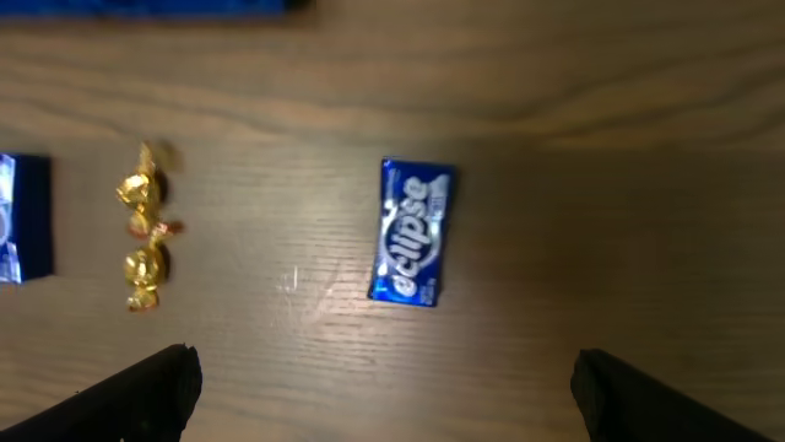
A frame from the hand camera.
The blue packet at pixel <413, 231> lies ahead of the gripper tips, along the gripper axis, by 10.9 cm.
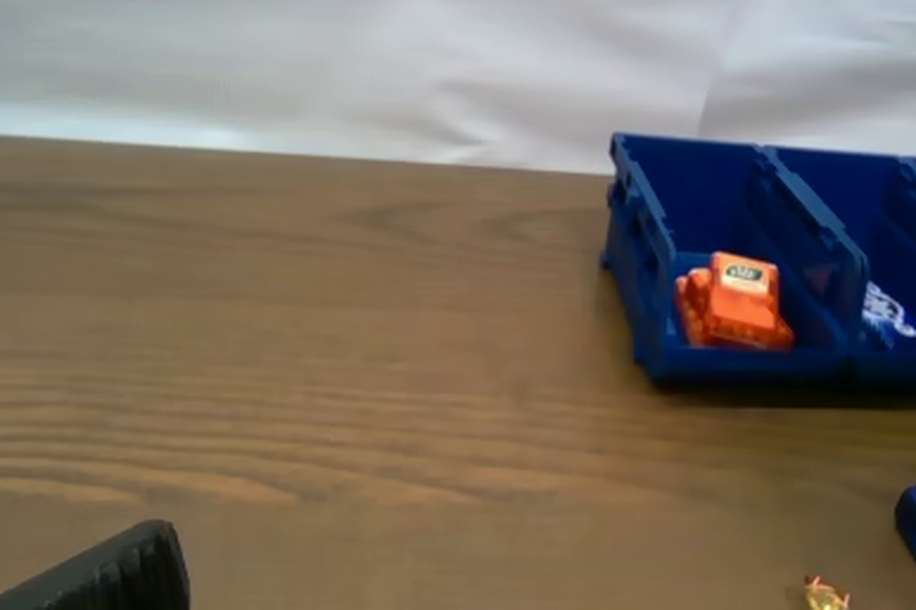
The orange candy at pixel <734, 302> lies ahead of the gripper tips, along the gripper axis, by 28.6 cm.
